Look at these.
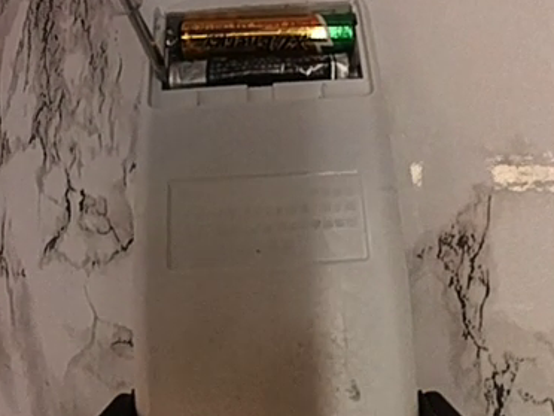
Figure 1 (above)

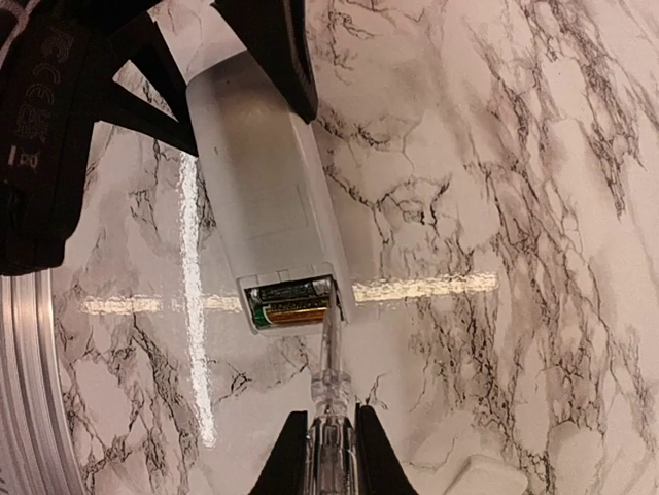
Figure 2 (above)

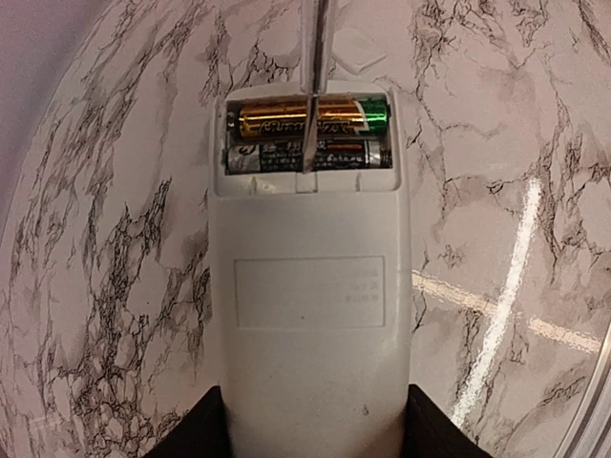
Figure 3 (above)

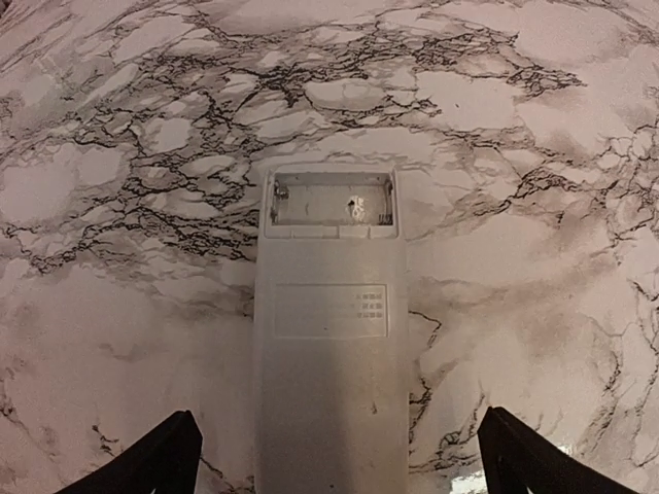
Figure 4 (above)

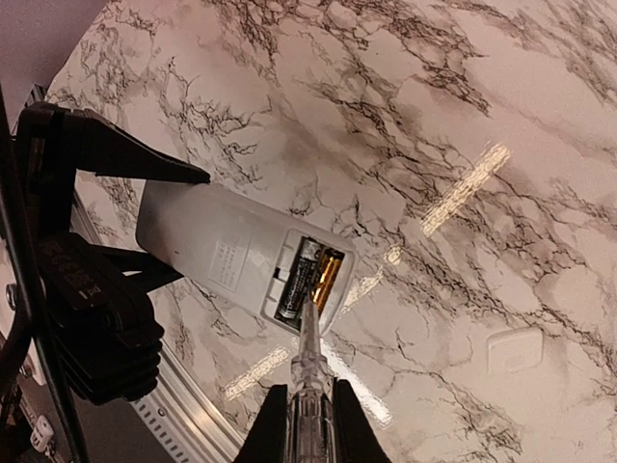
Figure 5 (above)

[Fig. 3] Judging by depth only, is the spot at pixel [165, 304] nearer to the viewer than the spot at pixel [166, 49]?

yes

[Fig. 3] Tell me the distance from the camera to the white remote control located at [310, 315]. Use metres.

It's 0.078 m away.

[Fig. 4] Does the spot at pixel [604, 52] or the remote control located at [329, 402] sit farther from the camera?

That would be the spot at pixel [604, 52].

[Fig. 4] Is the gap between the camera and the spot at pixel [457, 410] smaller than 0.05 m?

no

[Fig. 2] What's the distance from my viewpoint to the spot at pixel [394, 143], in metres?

Its depth is about 0.190 m.

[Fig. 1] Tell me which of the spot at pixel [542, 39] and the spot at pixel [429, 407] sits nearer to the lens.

The spot at pixel [429, 407], by the look of it.

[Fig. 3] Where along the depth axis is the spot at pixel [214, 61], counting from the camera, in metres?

It's about 0.275 m away.

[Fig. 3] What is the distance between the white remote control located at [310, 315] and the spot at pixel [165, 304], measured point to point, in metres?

approx 0.211 m

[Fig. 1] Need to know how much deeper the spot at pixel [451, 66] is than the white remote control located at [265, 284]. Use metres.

About 0.025 m.

